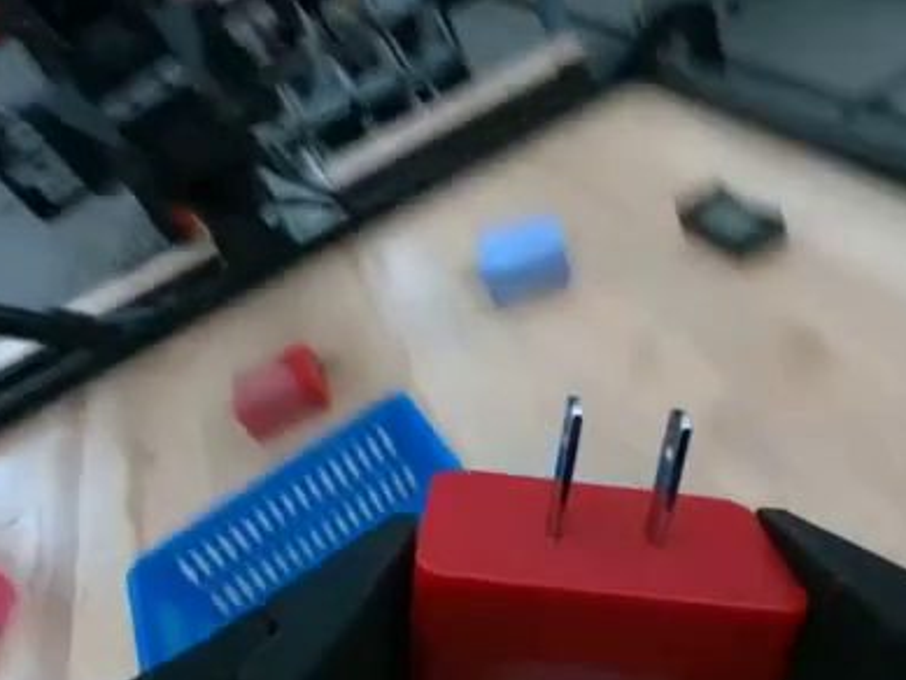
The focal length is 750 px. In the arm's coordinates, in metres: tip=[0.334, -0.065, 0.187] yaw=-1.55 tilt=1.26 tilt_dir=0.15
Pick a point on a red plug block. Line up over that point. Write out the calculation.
Red plug block: at (604, 618)
Spot straight below the gripper: (583, 542)
Gap right in the picture ≈ 0.005 m
Gap up in the picture ≈ -0.023 m
Picture right, in the arm's axes = (cos(yaw), sin(yaw)) = (cos(-1.55), sin(-1.55)) = (0.021, -1.000)
Picture up, in the arm's axes = (-sin(yaw), cos(yaw)) = (1.000, 0.021)
Move = gap right * picture right + gap up * picture up = 0.005 * (0.021, -1.000) + (-0.023) * (1.000, 0.021) = (-0.023, -0.005) m
Target = tip + move = (0.334, -0.065) + (-0.023, -0.005) = (0.311, -0.070) m
Distance to move = sqrt((-0.023)^2 + (-0.005)^2) = 0.024 m
Lined up already (within 0.02 m)? 0.024 >= 0.02, so no
